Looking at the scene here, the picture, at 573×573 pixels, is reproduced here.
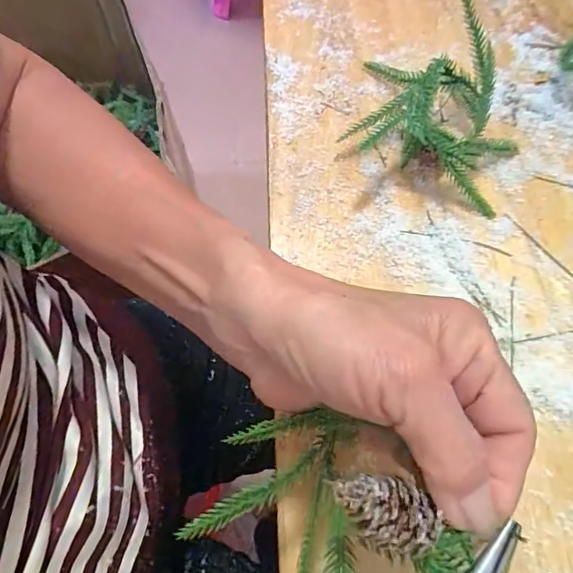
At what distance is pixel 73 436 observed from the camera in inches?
10.67

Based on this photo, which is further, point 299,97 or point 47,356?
point 299,97

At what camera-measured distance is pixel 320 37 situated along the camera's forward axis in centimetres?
37.0

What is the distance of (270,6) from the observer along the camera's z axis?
38.0cm

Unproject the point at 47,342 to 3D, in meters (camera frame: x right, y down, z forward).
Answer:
(-0.141, 0.033, 0.279)

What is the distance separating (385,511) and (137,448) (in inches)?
8.80

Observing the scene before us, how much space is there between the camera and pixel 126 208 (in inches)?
8.48

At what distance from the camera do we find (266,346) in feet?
0.534

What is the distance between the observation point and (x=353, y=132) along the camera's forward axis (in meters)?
0.313

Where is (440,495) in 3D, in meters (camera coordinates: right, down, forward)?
(0.048, 0.065, 0.140)

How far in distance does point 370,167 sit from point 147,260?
17.7 centimetres

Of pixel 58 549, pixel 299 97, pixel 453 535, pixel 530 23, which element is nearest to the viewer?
pixel 453 535

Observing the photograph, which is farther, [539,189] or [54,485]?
[539,189]

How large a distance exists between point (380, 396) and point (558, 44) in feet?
1.258

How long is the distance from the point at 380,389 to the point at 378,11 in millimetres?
363

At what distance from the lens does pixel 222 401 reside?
0.442 m

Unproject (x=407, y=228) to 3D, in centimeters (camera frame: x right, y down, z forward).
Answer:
(8.0, -3.8, 29.7)

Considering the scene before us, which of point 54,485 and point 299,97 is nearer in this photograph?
point 54,485

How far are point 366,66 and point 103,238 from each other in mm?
247

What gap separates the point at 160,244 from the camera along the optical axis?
0.670 feet

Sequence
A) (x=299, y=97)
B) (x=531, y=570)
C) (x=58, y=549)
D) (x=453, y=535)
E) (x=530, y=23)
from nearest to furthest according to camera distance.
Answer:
(x=453, y=535)
(x=531, y=570)
(x=58, y=549)
(x=299, y=97)
(x=530, y=23)

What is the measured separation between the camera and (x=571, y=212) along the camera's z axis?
1.004 ft

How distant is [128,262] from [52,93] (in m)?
0.114
